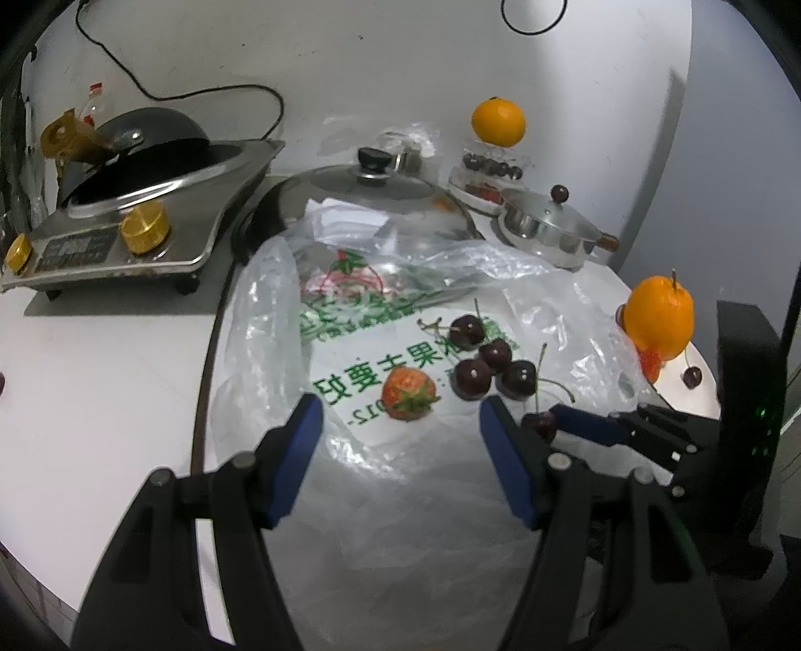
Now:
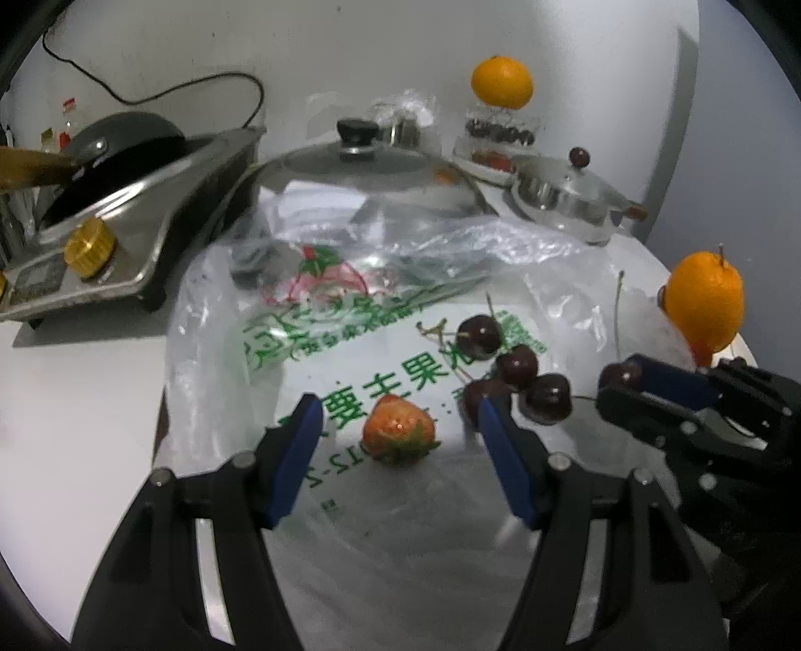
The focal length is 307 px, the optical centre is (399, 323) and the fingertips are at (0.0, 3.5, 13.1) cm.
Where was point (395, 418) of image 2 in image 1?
[409, 377]
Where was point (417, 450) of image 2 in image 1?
[424, 402]
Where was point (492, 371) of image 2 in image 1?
[476, 358]
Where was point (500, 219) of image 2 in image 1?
[488, 243]
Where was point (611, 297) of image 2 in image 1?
[573, 310]
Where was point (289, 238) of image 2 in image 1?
[328, 242]
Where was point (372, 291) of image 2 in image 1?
[385, 291]
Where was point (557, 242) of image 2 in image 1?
[532, 263]
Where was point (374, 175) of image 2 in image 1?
[387, 199]
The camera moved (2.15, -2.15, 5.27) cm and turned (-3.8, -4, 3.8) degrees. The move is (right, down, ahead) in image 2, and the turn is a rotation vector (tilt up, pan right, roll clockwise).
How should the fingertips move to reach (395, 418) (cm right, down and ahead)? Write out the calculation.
Same point in image 1: (409, 377)
Lens distortion: small
With the camera's turn undone = (409, 377) rotated by (3.8, 4, -3.8) degrees = (433, 355)
Disparity in y = 355 - 418 = -63 px
Pixels from centre = 355 - 323 = 32 px
Depth = (focal length × move down - pixels from centre × move ahead) / disparity = (307 × (-2.15) - 32 × 5.27) / (-63) = (-660.05 - 168.64) / (-63) = -828.69 / (-63) = 13.2 cm
Right of the camera ≈ -0.1 cm
Down from the camera ≈ 4.3 cm
Offset = (right, down, depth) - fingertips = (-0.1, 4.3, 13.2) - (0.0, 3.5, 13.1) = (-0.1, 0.8, 0.1) cm
Is that point where the fingertips would close? yes
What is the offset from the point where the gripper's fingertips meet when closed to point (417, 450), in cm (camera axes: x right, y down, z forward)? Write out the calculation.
Same point in image 1: (424, 402)
Lens distortion: too large to triangulate
Depth ≈ 12.4 cm
Right of the camera ≈ 0.8 cm
Down from the camera ≈ 5.5 cm
Offset = (right, down, depth) - fingertips = (0.8, 5.5, 12.4) - (0.0, 3.5, 13.1) = (0.8, 2.0, -0.7) cm
Is that point where the fingertips would close? maybe
